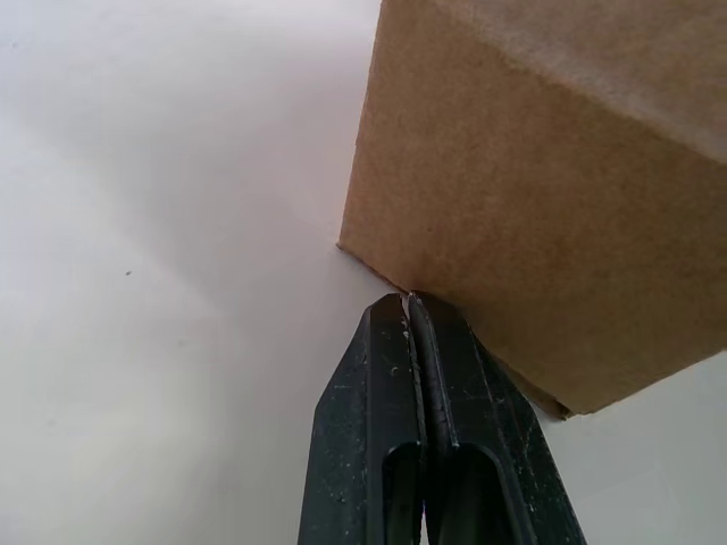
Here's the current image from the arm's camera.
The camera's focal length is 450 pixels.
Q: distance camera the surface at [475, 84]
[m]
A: 0.063
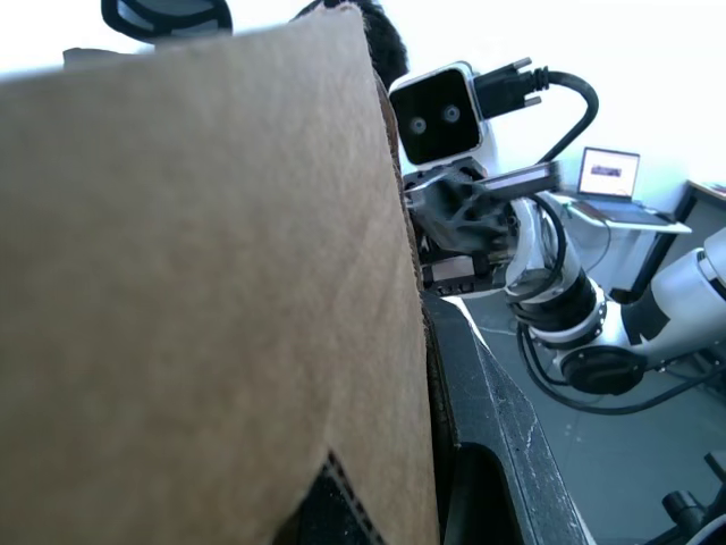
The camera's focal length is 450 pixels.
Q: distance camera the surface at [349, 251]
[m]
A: 0.062
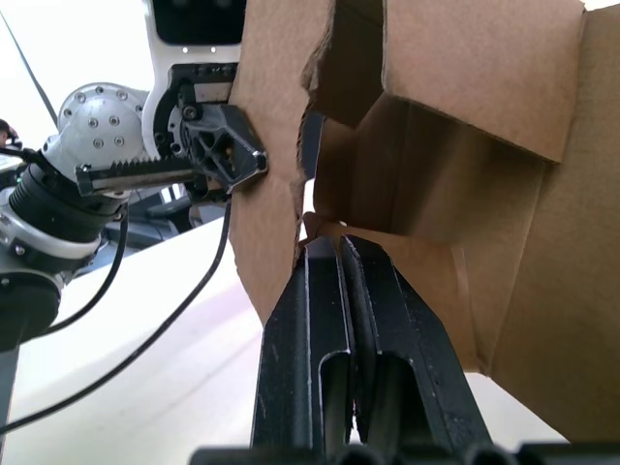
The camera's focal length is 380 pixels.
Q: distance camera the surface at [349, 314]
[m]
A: 0.066
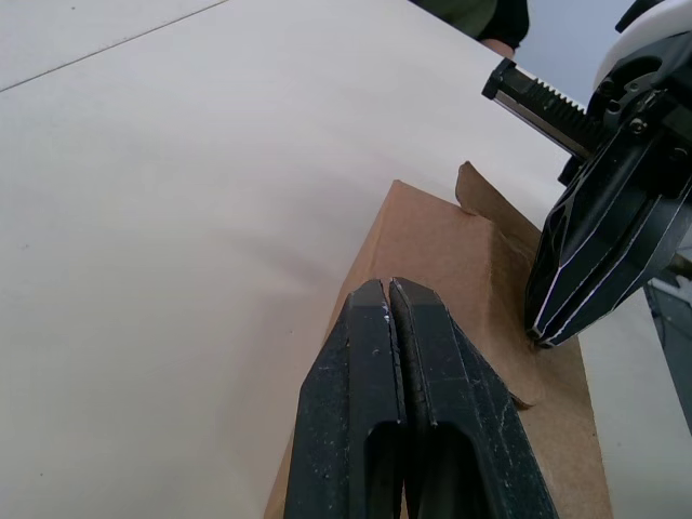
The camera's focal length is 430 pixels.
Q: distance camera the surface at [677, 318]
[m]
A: 0.302
